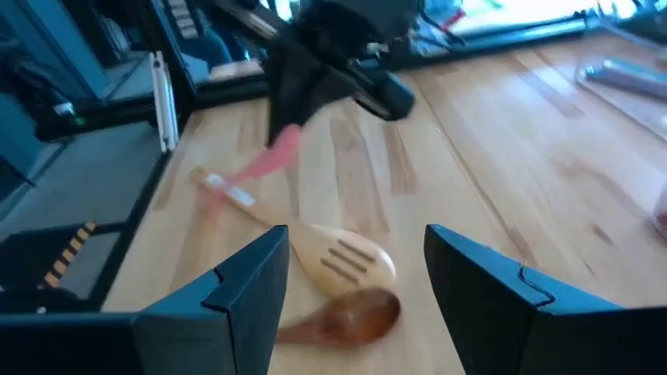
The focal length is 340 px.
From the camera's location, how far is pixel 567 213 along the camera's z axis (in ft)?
0.990

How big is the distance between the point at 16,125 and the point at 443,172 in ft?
9.192

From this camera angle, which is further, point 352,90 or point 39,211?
point 39,211

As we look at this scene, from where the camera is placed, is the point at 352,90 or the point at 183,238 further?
the point at 183,238

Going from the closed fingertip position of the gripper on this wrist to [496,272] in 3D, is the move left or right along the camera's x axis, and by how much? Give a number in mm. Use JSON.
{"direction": "right", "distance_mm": 25}

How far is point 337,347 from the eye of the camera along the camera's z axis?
24.8 centimetres

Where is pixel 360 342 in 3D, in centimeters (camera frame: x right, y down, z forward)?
(2.0, 11.1, 23.8)

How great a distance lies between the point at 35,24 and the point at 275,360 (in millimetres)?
3274

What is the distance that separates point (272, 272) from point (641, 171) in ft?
1.298

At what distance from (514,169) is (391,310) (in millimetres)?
213

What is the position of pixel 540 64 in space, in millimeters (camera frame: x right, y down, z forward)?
(314, -183, 507)

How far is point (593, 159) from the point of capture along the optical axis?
34.5 centimetres

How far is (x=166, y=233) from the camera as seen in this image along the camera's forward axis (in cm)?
36.8

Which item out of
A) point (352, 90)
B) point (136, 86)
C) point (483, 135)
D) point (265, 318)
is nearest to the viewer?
point (265, 318)

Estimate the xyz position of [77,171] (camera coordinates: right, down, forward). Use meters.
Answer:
(-1.598, -0.086, 2.106)

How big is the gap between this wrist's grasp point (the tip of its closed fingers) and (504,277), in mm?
46

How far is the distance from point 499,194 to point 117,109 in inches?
24.25

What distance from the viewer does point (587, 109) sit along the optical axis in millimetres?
407

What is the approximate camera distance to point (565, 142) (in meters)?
0.370

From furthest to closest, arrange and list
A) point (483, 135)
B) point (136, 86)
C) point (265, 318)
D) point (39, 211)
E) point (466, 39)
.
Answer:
point (136, 86), point (39, 211), point (466, 39), point (483, 135), point (265, 318)

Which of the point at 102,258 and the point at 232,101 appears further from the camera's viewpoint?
the point at 232,101

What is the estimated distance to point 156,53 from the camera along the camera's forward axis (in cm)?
50.6

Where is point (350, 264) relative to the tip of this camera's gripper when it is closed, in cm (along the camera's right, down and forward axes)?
(0.5, 5.0, 18.4)

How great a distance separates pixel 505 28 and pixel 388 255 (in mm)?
496

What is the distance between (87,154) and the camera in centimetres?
224.5

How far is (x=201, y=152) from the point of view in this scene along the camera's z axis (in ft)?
1.572

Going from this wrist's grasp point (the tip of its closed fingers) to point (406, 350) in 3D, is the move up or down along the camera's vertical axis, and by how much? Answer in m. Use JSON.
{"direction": "down", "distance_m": 0.099}
